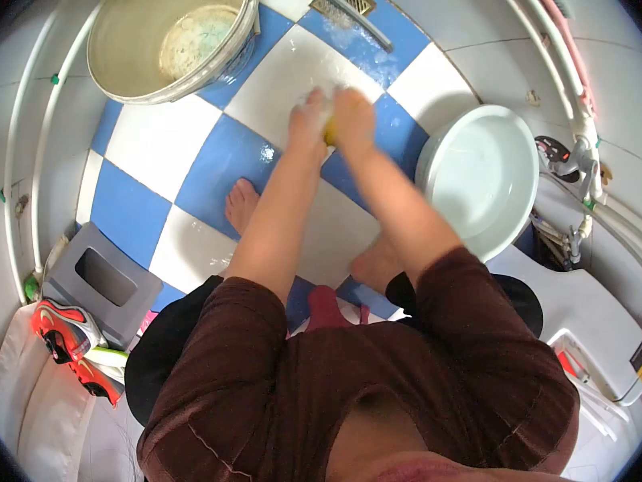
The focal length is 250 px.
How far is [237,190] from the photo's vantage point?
51.0 cm

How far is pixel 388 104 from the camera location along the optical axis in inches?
18.71

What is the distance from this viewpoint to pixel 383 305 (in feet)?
2.598

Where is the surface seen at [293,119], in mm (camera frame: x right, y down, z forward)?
(-41, -176, 327)

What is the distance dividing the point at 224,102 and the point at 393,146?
1.276 ft

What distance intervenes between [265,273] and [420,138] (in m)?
0.468

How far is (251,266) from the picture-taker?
317 millimetres

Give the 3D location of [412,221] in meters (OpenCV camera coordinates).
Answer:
(0.120, -0.025, 0.310)

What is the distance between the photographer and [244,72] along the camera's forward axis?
395 mm

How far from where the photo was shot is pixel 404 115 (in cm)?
49.1

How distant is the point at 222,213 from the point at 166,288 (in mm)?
309

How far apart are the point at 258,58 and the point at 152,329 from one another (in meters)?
0.529

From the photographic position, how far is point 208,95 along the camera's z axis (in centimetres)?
41.2

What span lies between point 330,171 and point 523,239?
0.721 m

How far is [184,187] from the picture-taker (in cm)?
50.6

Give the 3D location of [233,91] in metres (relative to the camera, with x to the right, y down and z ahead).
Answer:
(-0.180, -0.306, 0.417)

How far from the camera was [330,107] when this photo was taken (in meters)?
0.322
